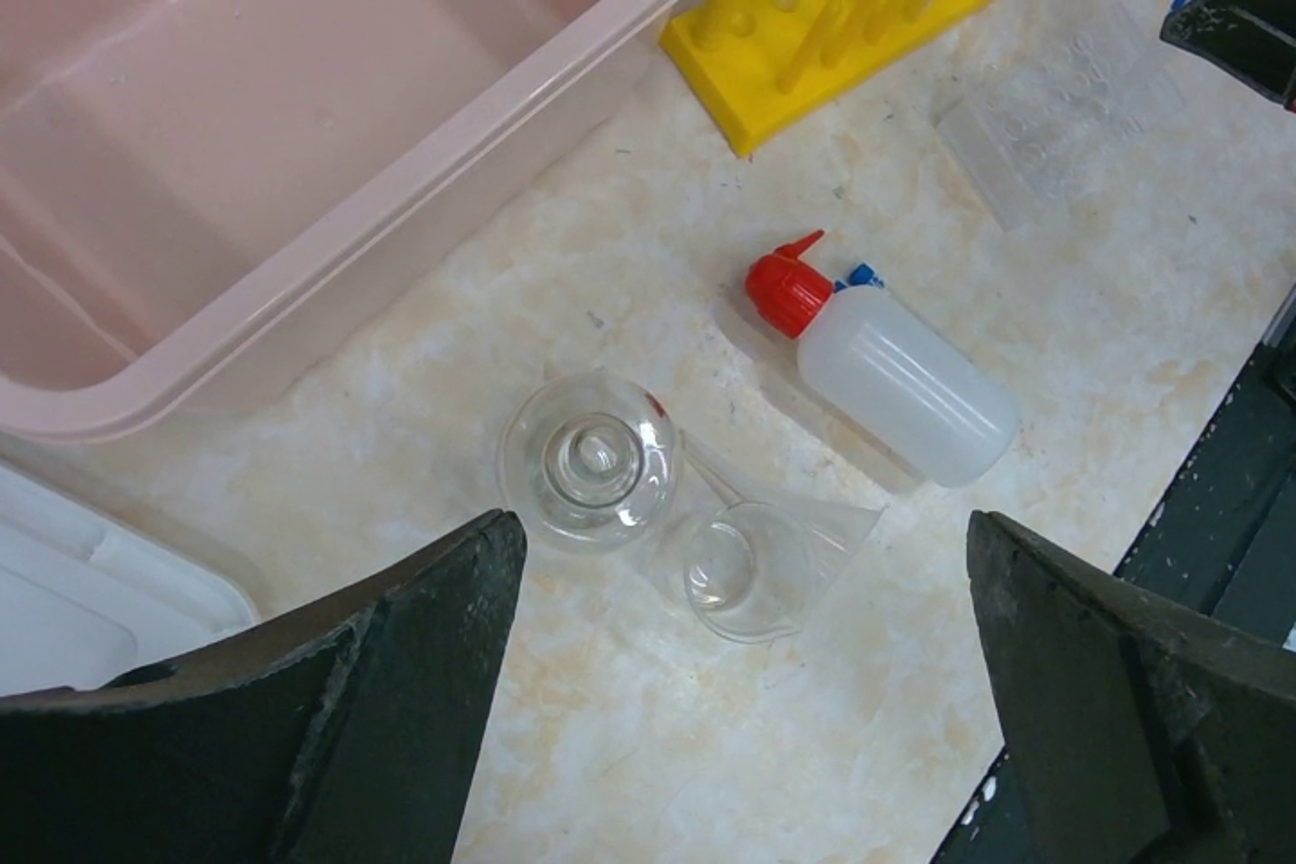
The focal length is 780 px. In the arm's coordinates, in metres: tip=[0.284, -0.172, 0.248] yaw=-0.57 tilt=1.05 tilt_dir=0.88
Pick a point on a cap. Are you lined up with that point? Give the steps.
Cap: pixel (789, 292)
Spot straight below the gripper: (641, 550)
Error right in the image ≈ 0.064 m
Error up in the image ≈ 0.121 m
Image right, in the arm's axes = (cos(yaw), sin(yaw)) = (cos(-0.57), sin(-0.57)) = (0.842, -0.540)
Image up, in the arm's axes = (-sin(yaw), cos(yaw)) = (0.540, 0.842)
Move = error right × image right + error up × image up = 0.064 × (0.842, -0.540) + 0.121 × (0.540, 0.842) = (0.119, 0.067) m
New position = tip + move = (0.284, -0.172) + (0.119, 0.067) = (0.403, -0.105) m
Length of the move = √(0.119² + 0.067²) = 0.137 m
Lined up (within 0.02 m)? 0.137 ≥ 0.02, so no
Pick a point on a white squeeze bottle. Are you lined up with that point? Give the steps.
White squeeze bottle: pixel (879, 364)
Spot straight below the gripper: (641, 550)
Error right in the image ≈ 0.107 m
Error up in the image ≈ 0.087 m
Image right, in the arm's axes = (cos(yaw), sin(yaw)) = (cos(-0.57), sin(-0.57)) = (0.842, -0.540)
Image up, in the arm's axes = (-sin(yaw), cos(yaw)) = (0.540, 0.842)
Move = error right × image right + error up × image up = 0.107 × (0.842, -0.540) + 0.087 × (0.540, 0.842) = (0.137, 0.015) m
New position = tip + move = (0.284, -0.172) + (0.137, 0.015) = (0.421, -0.157) m
Length of the move = √(0.137² + 0.015²) = 0.138 m
Lined up (within 0.02 m)? 0.138 ≥ 0.02, so no
